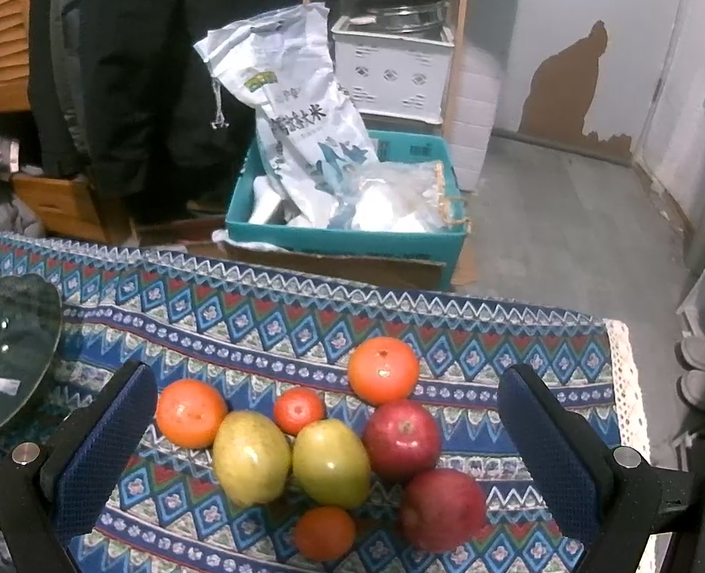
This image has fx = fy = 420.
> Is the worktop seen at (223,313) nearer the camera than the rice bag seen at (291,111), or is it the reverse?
The worktop is closer to the camera.
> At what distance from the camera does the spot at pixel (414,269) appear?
Maybe 24.1 inches.
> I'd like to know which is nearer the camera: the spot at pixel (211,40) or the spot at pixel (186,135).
The nearer one is the spot at pixel (211,40).
